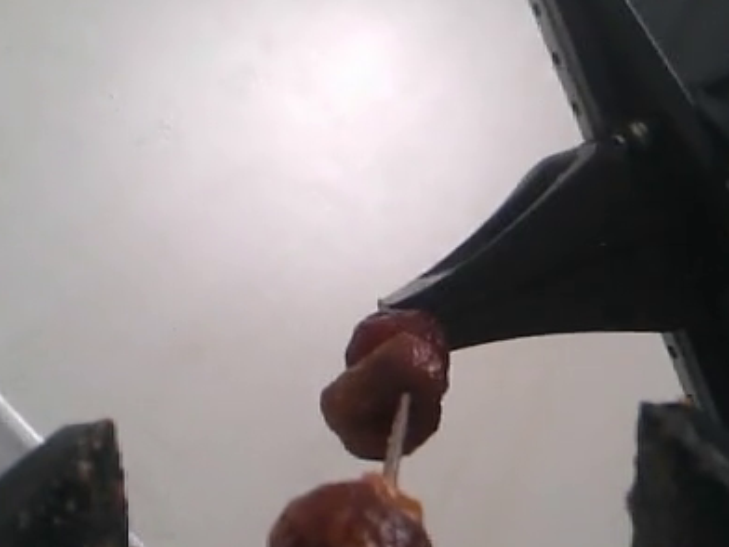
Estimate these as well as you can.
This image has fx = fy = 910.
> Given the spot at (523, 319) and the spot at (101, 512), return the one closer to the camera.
the spot at (101, 512)
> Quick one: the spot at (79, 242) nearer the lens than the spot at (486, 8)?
yes
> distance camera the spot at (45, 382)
13.1 inches
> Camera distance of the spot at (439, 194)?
21.5 inches
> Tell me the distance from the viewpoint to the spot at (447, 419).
18.8 inches
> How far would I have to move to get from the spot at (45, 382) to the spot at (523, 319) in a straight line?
7.7 inches
